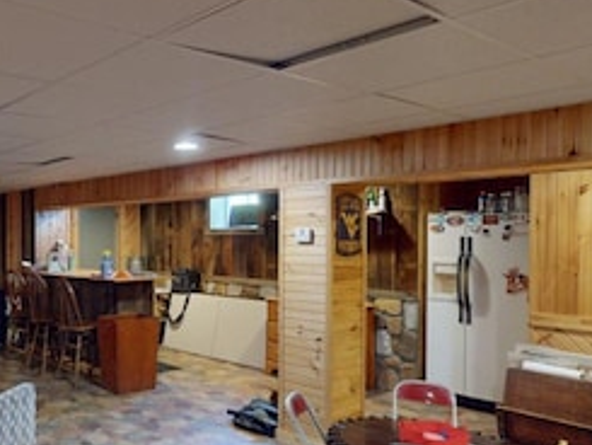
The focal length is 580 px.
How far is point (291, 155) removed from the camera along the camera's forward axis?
4.89 meters

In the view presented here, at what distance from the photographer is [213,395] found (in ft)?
19.1

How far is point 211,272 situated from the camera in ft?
28.0

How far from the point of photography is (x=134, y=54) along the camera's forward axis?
218 centimetres

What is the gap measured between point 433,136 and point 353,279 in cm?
132

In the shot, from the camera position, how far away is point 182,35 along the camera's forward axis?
6.66 feet

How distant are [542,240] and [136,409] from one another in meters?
3.62

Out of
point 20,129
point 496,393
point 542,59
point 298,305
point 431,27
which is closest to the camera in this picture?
point 431,27

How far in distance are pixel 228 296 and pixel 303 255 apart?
3.24m

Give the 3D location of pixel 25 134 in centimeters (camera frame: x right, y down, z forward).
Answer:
(-182, -61, 356)

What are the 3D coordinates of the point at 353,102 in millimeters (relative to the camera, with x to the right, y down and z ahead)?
(240, -631, 3336)

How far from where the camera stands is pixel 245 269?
8.25 metres

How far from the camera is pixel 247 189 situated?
5.05 metres

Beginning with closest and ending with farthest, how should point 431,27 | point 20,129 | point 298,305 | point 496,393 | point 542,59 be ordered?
point 431,27 < point 542,59 < point 20,129 < point 298,305 < point 496,393

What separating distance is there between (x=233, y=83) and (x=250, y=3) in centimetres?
94

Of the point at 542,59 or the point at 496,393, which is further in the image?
the point at 496,393

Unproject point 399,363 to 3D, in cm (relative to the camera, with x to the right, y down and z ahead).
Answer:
(97, 154, 681)

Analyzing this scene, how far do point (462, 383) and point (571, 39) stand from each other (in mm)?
4383

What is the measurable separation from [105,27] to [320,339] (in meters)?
3.30

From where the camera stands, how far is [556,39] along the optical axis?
2516mm

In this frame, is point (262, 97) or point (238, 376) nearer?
point (262, 97)

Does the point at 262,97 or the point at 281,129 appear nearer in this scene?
the point at 262,97

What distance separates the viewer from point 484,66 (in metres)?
2.80
